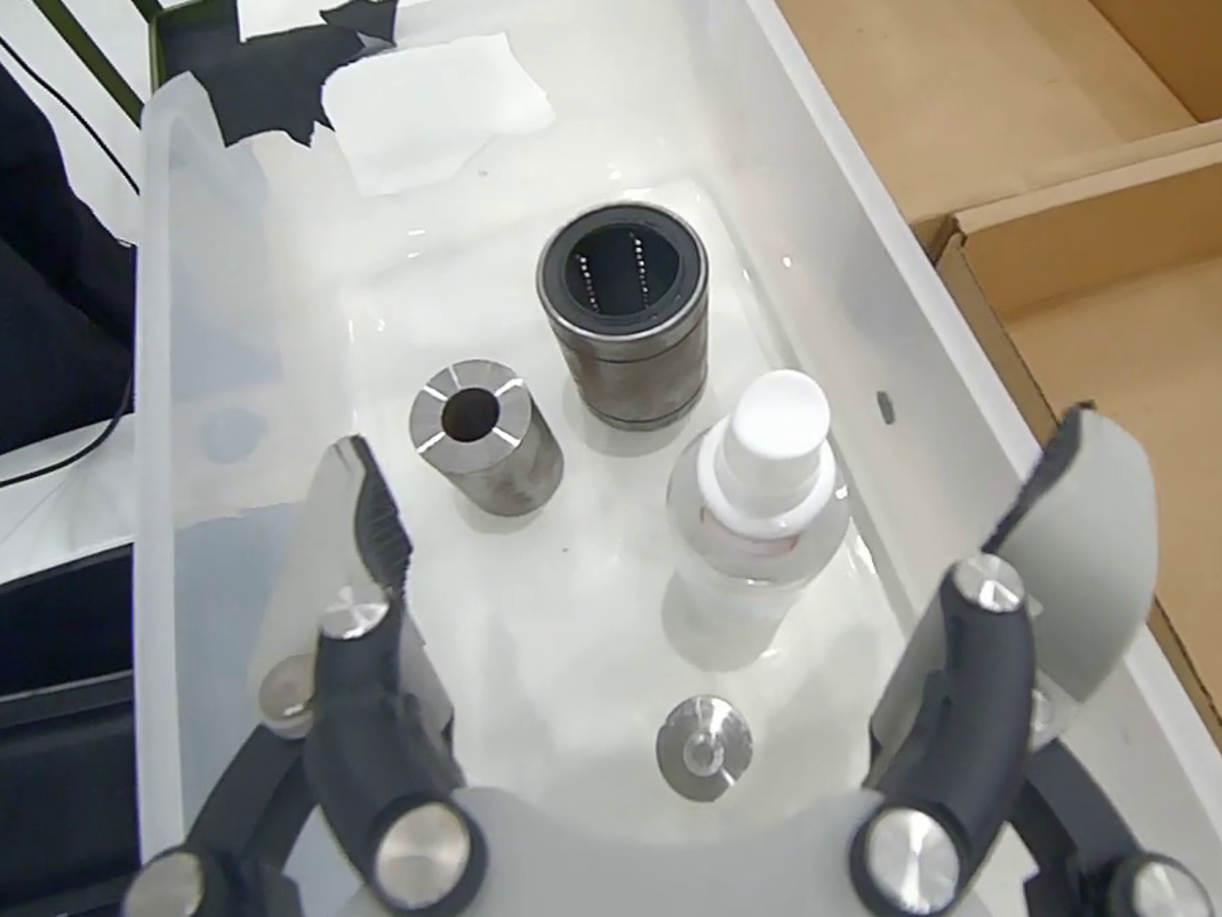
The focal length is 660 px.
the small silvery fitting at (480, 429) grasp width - 3 cm.
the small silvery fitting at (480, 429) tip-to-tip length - 6 cm.
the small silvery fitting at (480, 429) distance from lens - 21 cm.
